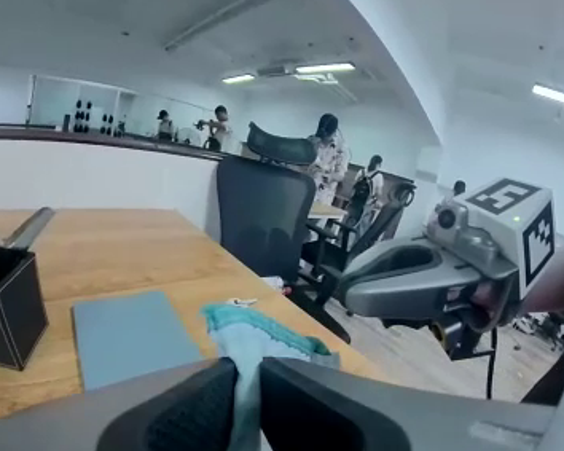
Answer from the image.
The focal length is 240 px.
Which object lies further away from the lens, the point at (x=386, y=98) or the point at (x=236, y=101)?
Probably the point at (x=236, y=101).
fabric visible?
Yep.
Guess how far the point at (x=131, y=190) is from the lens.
I'd estimate 2.4 feet.
